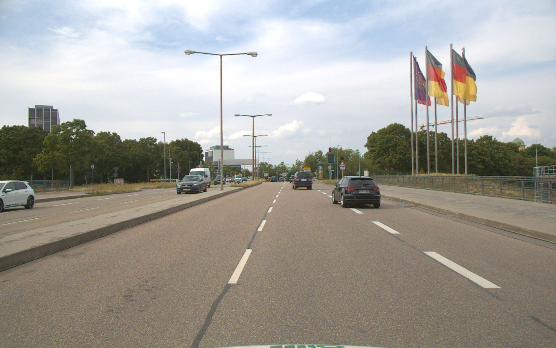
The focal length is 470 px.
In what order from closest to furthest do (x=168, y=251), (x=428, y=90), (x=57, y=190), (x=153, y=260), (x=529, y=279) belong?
(x=529, y=279), (x=153, y=260), (x=168, y=251), (x=57, y=190), (x=428, y=90)

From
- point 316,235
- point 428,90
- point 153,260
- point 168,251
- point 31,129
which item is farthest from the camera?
point 31,129

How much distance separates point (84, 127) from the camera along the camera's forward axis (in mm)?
72799

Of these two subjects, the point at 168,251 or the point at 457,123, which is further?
the point at 457,123

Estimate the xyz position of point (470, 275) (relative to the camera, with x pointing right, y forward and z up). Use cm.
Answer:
(277, 690, -147)

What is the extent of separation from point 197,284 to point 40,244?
3.74 m

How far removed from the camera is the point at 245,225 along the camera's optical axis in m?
13.6

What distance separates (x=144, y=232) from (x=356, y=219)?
7328 mm

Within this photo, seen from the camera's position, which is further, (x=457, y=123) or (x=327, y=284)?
(x=457, y=123)

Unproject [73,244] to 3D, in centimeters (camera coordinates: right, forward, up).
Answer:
(-417, 930, -140)

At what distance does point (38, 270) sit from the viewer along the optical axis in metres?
7.10

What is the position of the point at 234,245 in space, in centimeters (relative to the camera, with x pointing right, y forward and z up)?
(-99, 973, -147)

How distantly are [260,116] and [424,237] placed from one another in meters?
61.2

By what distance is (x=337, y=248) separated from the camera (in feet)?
30.8

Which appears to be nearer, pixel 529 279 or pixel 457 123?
pixel 529 279

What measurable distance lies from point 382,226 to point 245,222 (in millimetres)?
4197

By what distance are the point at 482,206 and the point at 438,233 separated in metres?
7.41

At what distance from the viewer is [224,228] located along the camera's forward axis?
1275 centimetres

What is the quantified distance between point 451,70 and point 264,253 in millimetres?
68175

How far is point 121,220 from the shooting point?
490 inches

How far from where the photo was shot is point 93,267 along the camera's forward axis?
7.33 m

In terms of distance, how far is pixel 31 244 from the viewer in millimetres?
8202

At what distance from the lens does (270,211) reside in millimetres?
18900
